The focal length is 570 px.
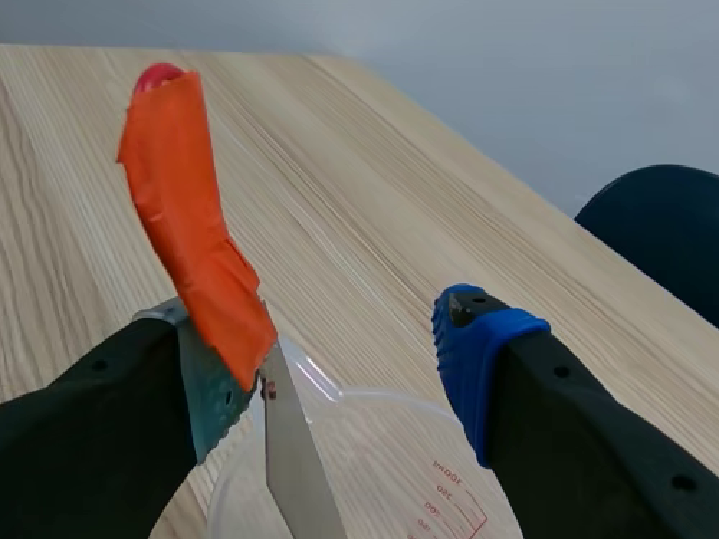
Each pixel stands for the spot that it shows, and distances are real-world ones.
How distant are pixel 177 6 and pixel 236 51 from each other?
0.255ft

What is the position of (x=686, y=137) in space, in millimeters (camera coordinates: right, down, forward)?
(456, -185, 756)

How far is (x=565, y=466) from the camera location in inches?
2.61

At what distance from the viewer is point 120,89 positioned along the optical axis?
1.657ft

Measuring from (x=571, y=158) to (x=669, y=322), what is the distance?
0.421m

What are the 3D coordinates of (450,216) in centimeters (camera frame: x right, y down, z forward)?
(7.5, -4.4, 46.2)

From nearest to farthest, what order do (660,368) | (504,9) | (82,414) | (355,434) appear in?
(82,414), (355,434), (660,368), (504,9)

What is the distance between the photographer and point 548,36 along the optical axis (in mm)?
683

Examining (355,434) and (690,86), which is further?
(690,86)

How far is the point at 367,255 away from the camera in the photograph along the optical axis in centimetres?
39.5

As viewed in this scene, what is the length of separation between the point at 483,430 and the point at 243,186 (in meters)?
0.364

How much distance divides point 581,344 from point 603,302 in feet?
0.206

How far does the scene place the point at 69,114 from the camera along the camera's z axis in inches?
17.91

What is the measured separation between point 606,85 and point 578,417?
0.762 m

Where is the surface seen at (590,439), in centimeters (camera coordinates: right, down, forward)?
(2.6, 1.9, 6.1)

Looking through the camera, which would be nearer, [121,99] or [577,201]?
[121,99]

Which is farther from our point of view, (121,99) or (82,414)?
(121,99)

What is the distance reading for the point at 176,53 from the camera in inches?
23.75

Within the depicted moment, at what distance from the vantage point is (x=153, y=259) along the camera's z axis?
1.126ft

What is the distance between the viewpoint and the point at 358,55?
2.306ft

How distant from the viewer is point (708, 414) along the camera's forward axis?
0.340 m

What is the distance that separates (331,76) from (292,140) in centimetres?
17.7

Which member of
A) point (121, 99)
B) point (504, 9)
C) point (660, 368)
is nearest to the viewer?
point (660, 368)
